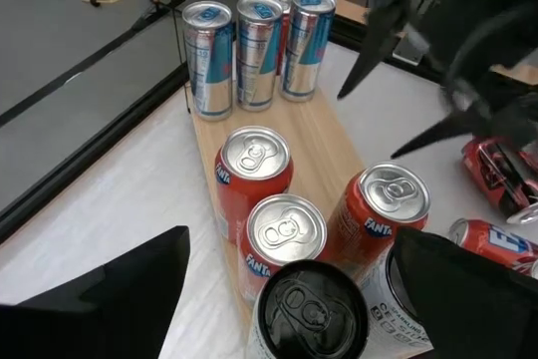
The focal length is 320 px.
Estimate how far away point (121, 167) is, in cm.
43.2
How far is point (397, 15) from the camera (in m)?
0.256
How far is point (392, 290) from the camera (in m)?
0.164
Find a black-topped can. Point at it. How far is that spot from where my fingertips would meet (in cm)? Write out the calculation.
Where the fingertips would meet: at (289, 239), depth ≈ 11.0 cm
Black-topped can: at (312, 305), depth ≈ 15.7 cm
Forward = object depth − fingertip depth = 15.7 − 11.0 = 4.7 cm
Right of the fingertips ≈ 1.6 cm
Down from the fingertips ≈ 4.1 cm
Distance = √(forward² + right² + down²) = √(4.7² + 1.6² + 4.1²) = 6.4 cm
